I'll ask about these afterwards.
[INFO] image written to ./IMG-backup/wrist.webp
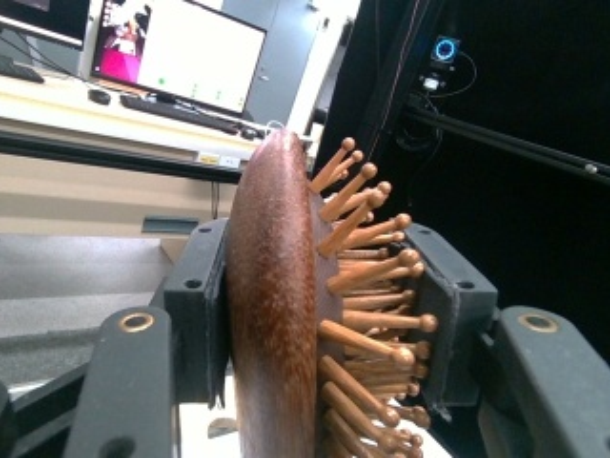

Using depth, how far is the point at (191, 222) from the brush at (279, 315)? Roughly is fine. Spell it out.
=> one hundred fifty-three centimetres
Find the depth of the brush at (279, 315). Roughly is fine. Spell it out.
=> seven centimetres
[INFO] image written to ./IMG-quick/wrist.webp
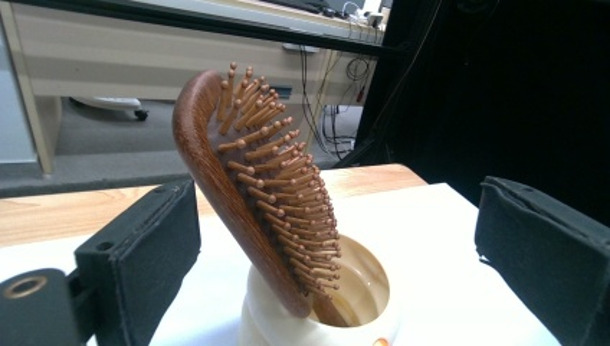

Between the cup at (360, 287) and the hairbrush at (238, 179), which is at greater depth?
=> the cup
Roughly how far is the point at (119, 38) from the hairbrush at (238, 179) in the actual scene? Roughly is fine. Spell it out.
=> one hundred twenty-five centimetres
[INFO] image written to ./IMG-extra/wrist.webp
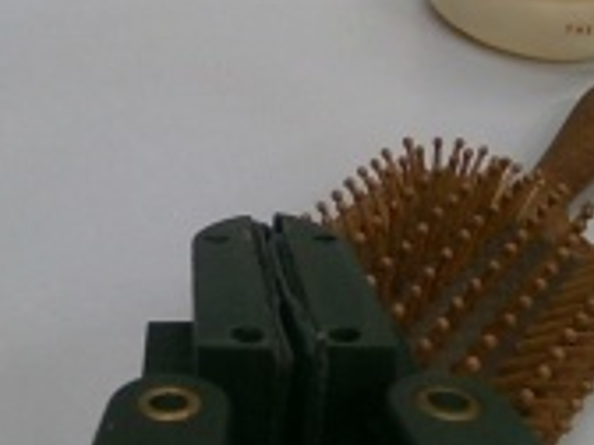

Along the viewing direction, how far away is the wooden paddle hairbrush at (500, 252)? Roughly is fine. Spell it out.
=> twenty centimetres
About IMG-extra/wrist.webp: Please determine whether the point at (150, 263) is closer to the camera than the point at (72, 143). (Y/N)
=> Y
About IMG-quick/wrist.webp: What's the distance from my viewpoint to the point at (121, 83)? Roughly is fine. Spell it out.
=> one hundred nineteen centimetres
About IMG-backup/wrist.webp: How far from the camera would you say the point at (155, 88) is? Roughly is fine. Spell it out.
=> one hundred fifty-five centimetres
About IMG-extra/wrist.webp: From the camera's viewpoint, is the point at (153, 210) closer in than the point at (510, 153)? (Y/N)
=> Y
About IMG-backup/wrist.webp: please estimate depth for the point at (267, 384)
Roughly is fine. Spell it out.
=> seven centimetres
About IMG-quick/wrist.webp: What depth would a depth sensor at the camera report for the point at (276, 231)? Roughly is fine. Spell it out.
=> thirteen centimetres
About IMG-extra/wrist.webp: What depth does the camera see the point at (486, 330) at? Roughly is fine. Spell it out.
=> eighteen centimetres
